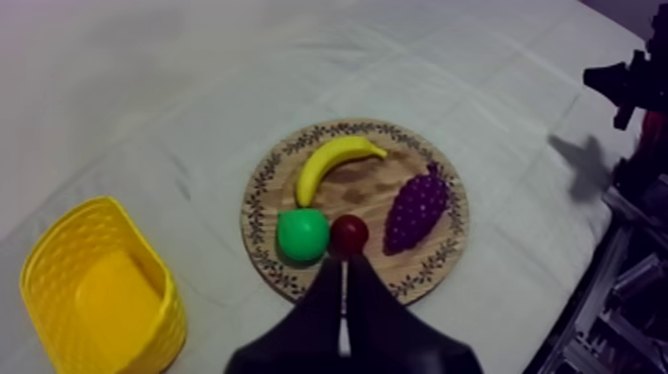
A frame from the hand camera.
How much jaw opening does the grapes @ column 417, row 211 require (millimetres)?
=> 64 millimetres
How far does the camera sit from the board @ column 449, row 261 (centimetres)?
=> 49.1 centimetres
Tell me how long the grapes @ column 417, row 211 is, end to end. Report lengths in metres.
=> 0.127 metres
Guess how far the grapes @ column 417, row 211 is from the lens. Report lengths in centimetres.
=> 49.4 centimetres
